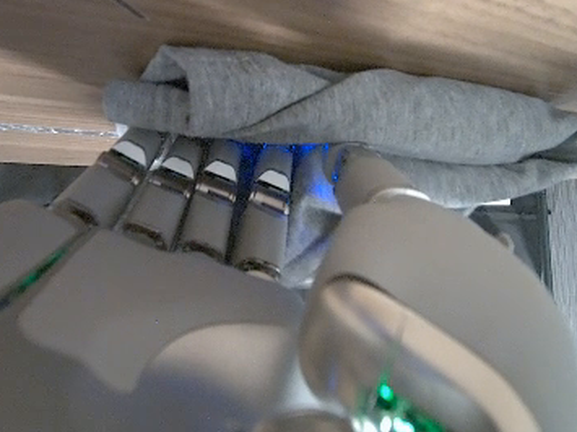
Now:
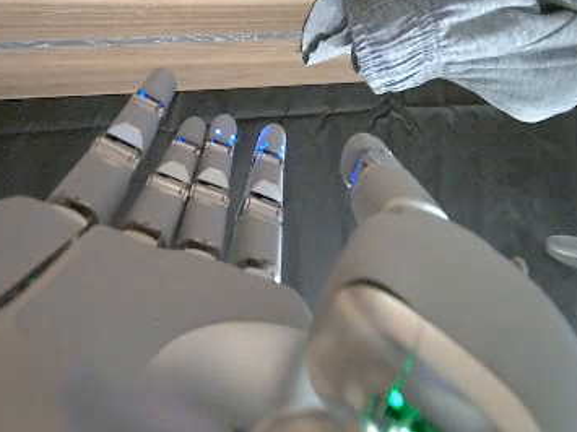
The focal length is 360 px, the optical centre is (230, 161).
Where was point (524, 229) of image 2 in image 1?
hidden
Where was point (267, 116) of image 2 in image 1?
hidden
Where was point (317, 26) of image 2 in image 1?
hidden
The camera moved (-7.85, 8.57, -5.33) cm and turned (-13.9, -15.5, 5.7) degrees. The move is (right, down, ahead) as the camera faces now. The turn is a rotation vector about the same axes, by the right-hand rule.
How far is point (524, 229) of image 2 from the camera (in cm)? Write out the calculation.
Match in image 1: hidden, so can't triangulate
Depth ≈ 67.8 cm
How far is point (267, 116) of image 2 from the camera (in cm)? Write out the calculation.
Match in image 1: hidden, so can't triangulate
Depth ≈ 60.6 cm
